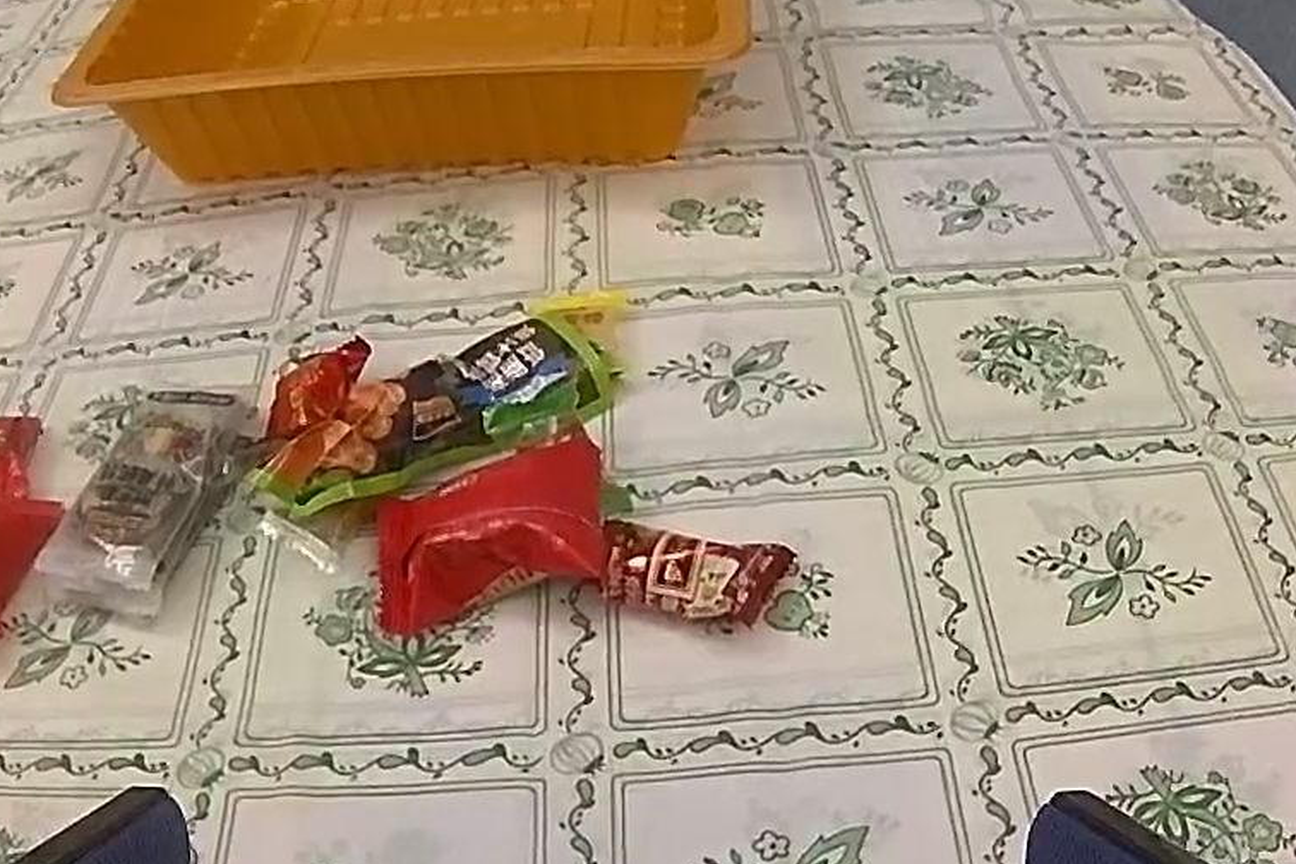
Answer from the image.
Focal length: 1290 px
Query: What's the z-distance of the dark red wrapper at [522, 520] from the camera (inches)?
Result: 13.0 in.
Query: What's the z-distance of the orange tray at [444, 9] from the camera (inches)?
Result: 23.1 in.
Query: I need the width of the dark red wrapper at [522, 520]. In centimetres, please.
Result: 3.4 cm.
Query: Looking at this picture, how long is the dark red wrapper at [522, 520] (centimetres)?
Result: 6.1 cm.
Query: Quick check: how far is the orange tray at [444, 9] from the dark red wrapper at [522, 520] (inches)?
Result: 14.0 in.
